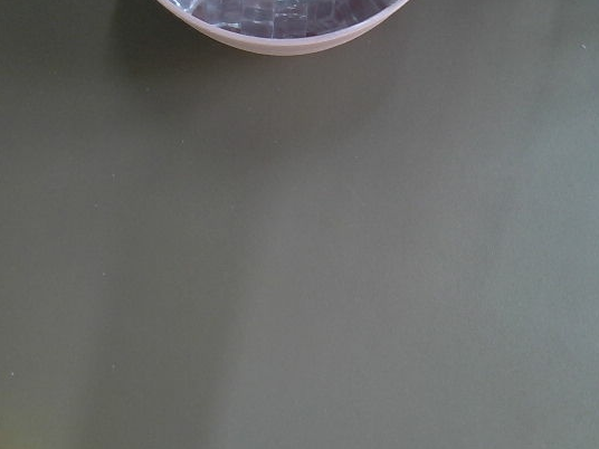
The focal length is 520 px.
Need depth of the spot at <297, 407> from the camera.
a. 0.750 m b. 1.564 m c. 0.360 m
c
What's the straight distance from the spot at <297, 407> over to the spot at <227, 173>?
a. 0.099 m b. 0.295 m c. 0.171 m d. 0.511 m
c
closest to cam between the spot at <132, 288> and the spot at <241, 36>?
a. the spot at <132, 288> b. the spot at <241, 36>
b
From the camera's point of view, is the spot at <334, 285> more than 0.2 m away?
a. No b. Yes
b
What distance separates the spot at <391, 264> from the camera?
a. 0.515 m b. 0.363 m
b
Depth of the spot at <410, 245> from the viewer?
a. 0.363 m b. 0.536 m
a
